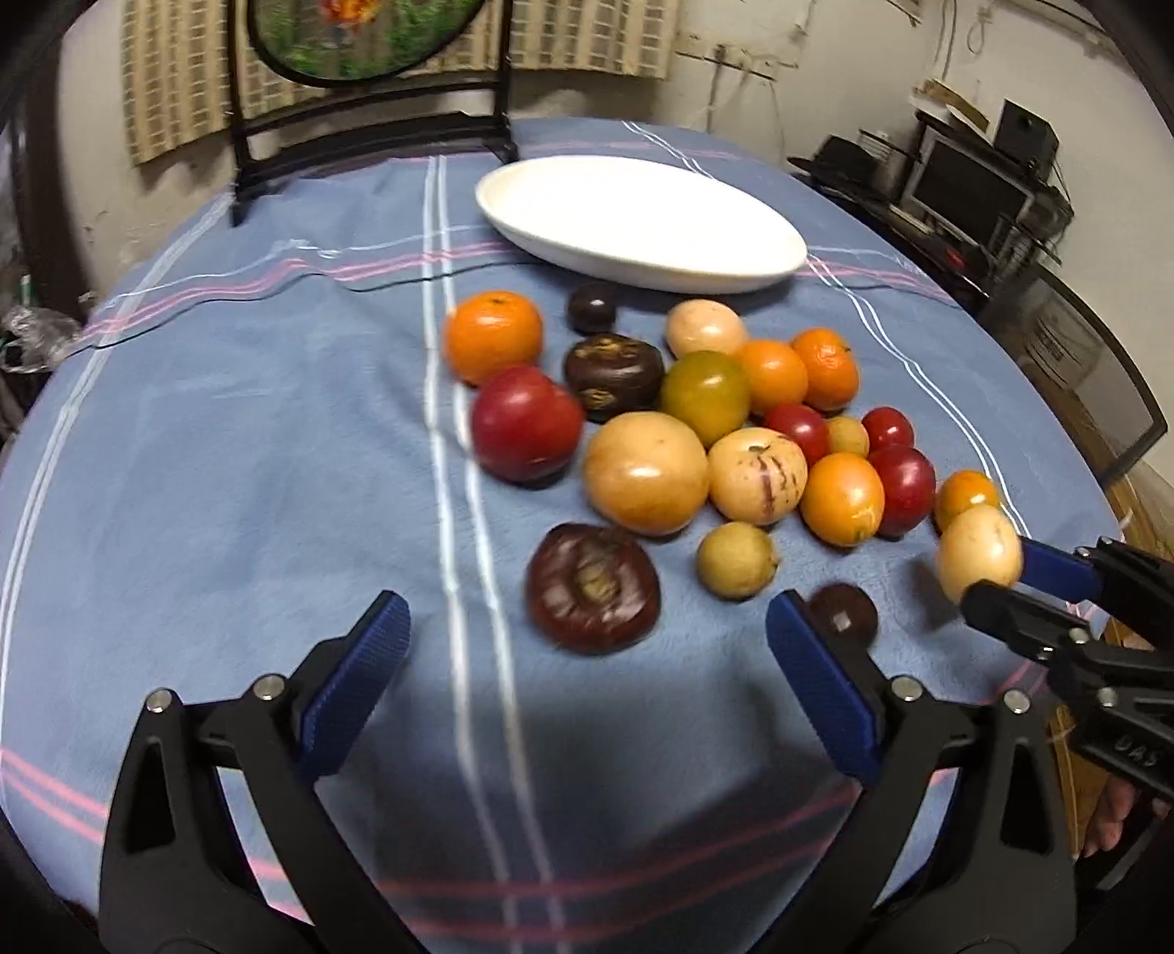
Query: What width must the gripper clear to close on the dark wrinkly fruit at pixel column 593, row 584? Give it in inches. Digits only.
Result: 1.6
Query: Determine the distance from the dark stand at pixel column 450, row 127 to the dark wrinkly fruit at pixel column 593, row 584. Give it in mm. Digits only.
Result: 580
